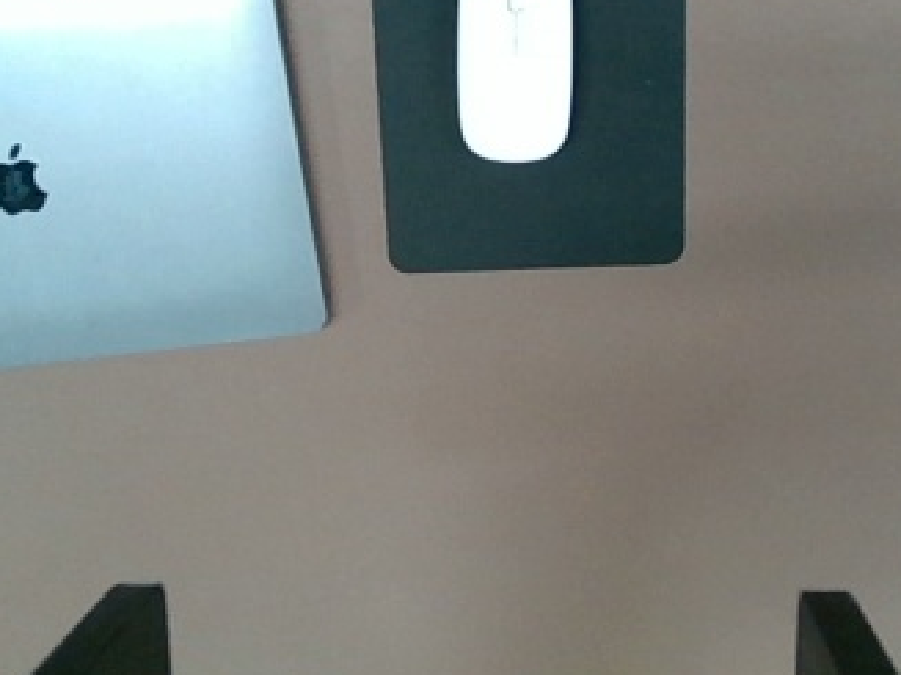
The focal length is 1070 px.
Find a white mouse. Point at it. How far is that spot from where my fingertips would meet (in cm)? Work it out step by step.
Where the fingertips would meet: pixel (481, 644), depth ≈ 16.4 cm
White mouse: pixel (513, 48), depth ≈ 54.1 cm
Forward = object depth - fingertip depth = 54.1 - 16.4 = 37.7 cm
Right of the fingertips ≈ -0.7 cm
Down from the fingertips ≈ -16.0 cm
Distance = √(forward² + right² + down²) = √(37.7² + (-0.7)² + (-16.0)²) = 41.0 cm
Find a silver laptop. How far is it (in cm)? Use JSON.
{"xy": [34, 161], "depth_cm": 55.9}
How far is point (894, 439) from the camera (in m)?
0.64
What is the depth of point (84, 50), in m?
0.55
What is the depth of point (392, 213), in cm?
58.4
